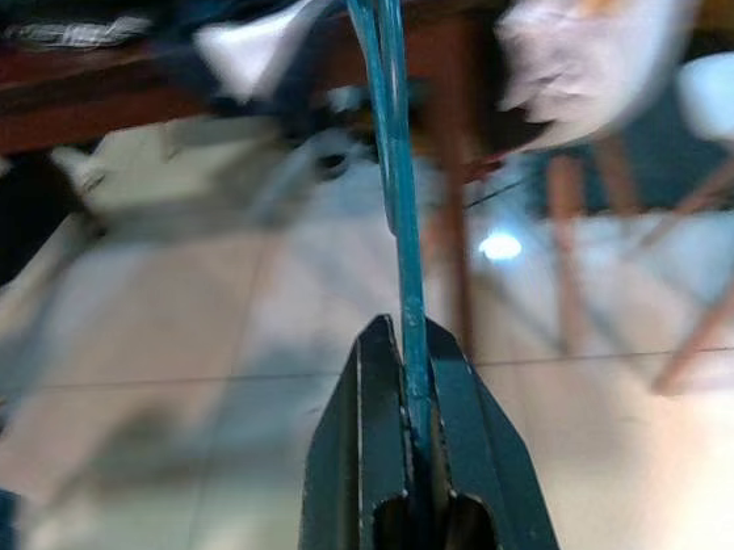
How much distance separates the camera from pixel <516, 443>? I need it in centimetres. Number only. 7.6
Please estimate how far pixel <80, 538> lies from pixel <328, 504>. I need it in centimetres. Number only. 104.7
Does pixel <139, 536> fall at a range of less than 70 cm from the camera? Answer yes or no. no
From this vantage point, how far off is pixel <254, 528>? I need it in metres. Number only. 0.871
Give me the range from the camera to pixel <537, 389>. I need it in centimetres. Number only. 96.2
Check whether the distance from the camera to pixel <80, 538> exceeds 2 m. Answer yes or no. no
